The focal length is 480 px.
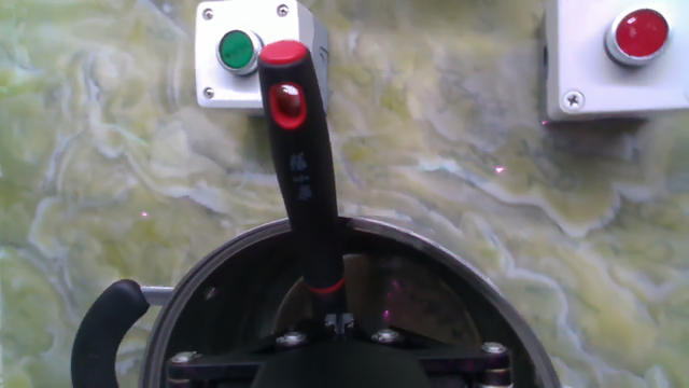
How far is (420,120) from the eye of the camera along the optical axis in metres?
0.367

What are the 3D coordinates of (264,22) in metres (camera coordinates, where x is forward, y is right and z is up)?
(0.314, -0.054, 0.108)

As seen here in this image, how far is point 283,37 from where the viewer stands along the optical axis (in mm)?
313

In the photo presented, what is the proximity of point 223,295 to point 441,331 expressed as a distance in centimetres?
15.6

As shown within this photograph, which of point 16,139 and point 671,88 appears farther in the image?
point 16,139

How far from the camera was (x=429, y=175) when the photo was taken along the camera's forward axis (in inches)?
14.47

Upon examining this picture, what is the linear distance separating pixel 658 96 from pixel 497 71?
0.116 meters

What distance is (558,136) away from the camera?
1.131 feet

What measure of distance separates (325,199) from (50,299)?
373mm

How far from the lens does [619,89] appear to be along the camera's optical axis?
0.851ft

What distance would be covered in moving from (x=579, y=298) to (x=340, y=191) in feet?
0.622

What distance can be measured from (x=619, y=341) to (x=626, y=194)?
102 mm

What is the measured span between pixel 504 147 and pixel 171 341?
0.843ft

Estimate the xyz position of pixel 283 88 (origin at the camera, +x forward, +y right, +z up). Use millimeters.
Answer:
(180, -24, 37)

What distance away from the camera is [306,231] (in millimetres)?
225

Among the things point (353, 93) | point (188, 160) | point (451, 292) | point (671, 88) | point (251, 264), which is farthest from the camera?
point (188, 160)

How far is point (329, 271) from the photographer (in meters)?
0.245

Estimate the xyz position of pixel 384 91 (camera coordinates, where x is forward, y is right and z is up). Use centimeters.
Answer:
(37.2, 2.8, 7.5)

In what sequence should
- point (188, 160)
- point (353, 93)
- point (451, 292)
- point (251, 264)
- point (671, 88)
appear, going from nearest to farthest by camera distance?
point (671, 88)
point (251, 264)
point (451, 292)
point (353, 93)
point (188, 160)

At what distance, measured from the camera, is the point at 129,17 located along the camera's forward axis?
41.8cm

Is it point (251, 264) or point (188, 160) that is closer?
point (251, 264)

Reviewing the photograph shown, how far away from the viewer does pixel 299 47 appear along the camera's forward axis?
0.590 feet

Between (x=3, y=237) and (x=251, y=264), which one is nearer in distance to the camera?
(x=251, y=264)
